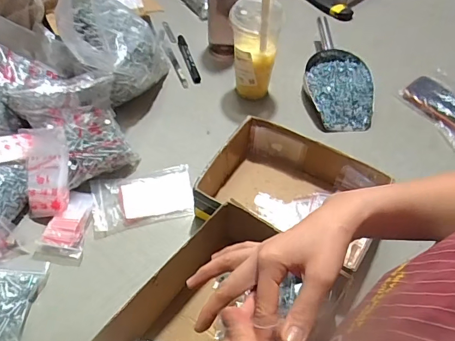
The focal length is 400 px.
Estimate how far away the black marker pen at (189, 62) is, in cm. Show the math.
Edge pixels: (178, 35), (198, 84)
Real size across the view ≈ 10.9 cm
Apparent size = √((198 − 178)² + (84 − 35)²) = 53 px
Depth = focal length × real size / apparent size = 400 × 10.9 / 53 = 82.3 cm
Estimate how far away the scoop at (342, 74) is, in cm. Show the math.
Edge pixels: (325, 16), (325, 132)
Real size across the view ≈ 23.1 cm
Apparent size = 132 − 16 = 116 px
Depth = focal length × real size / apparent size = 400 × 23.1 / 116 = 79.7 cm
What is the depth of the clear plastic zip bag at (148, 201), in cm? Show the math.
Edge pixels: (92, 211), (193, 191)
Real size across the view ≈ 16.0 cm
Apparent size = √((193 − 92)² + (211 − 191)²) = 103 px
Depth = focal length × real size / apparent size = 400 × 16.0 / 103 = 62.1 cm
